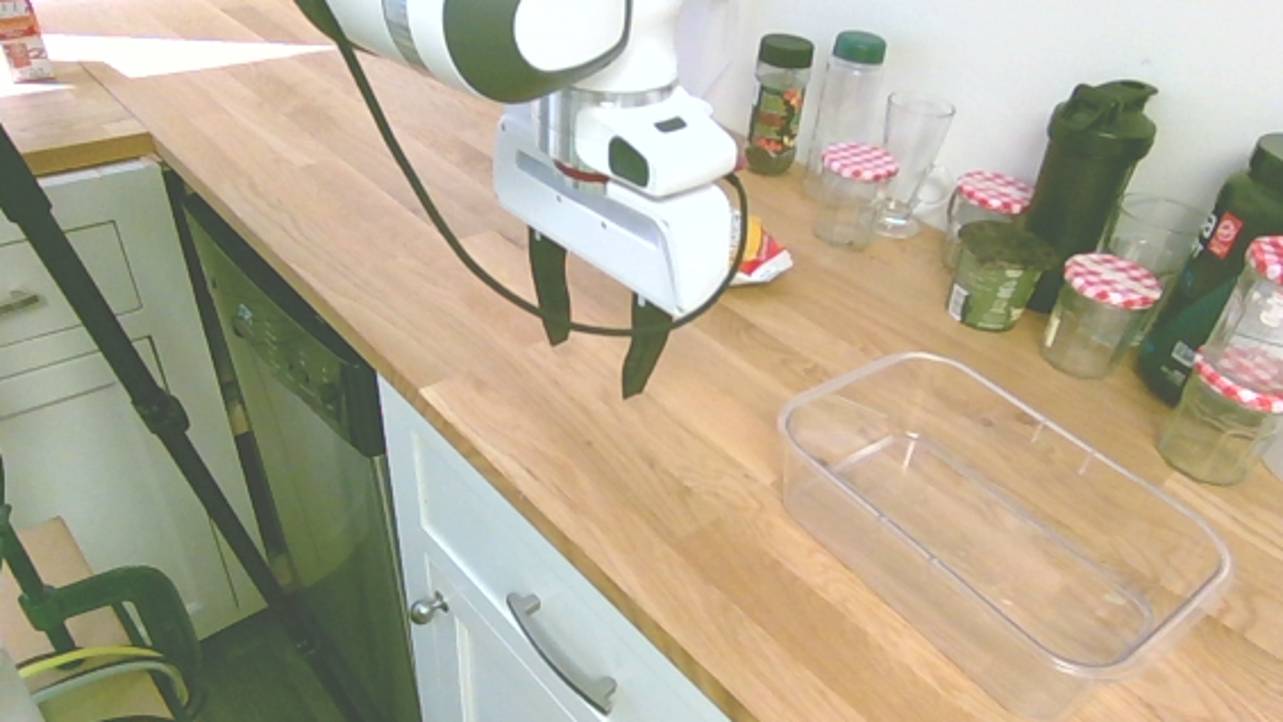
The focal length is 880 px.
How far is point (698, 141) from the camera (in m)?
0.509
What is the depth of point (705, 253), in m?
0.525
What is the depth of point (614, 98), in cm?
49.9
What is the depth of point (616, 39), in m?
0.446
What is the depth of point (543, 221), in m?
0.608
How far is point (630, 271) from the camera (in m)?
0.561
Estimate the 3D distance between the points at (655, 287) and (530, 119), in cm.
14.6
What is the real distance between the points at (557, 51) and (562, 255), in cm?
22.7
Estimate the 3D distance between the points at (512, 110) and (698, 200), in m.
0.167
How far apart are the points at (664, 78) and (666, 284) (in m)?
0.119
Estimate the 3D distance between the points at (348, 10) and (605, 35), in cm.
13.1
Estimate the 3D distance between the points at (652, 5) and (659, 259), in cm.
14.2
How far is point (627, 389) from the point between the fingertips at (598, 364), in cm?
4.7
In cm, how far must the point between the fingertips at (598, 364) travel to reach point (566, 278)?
6.8
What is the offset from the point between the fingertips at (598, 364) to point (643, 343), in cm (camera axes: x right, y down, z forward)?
3.6, -1.1, -6.7
